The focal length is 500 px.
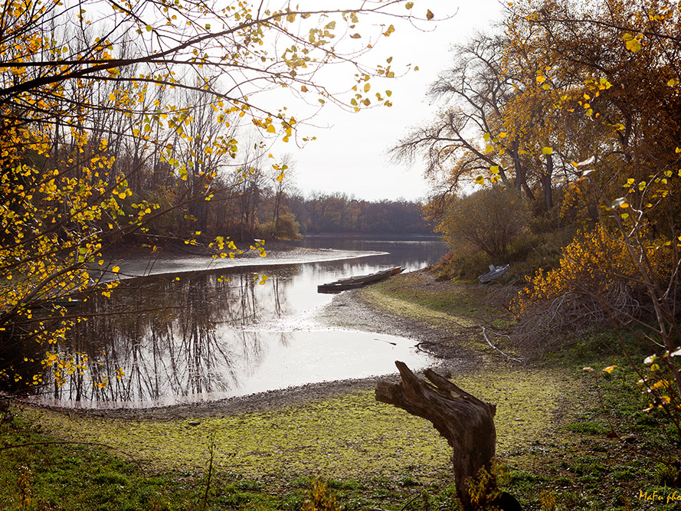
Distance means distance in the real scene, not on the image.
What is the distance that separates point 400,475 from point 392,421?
2.32 m

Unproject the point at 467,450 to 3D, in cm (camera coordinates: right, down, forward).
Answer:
(118, 180, 463)

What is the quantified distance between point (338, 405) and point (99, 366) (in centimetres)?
612

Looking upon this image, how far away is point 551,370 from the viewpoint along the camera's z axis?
10281 millimetres

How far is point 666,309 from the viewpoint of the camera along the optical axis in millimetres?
2258

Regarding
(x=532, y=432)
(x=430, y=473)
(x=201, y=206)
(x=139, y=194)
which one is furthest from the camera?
(x=201, y=206)

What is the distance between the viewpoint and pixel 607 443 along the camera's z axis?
238 inches

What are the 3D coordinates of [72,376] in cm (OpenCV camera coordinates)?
(-593, 268, 1119)

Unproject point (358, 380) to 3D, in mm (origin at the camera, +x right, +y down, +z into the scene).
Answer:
(393, 2776, 11152)

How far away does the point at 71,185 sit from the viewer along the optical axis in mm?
5138

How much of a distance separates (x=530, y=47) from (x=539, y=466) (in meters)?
9.97

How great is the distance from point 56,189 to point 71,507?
10.1ft

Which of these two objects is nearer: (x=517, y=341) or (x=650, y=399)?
(x=650, y=399)

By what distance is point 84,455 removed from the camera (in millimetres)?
6474

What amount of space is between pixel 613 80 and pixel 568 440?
7.49m

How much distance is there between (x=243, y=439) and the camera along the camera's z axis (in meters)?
7.63

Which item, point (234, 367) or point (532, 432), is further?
point (234, 367)

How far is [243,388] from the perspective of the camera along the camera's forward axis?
36.0 ft

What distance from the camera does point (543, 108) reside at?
502 inches

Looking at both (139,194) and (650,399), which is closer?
(650,399)

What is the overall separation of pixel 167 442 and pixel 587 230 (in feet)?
42.5

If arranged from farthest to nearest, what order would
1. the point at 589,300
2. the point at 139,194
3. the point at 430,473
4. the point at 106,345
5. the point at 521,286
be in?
the point at 139,194 → the point at 521,286 → the point at 106,345 → the point at 589,300 → the point at 430,473

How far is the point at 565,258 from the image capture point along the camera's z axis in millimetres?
11566
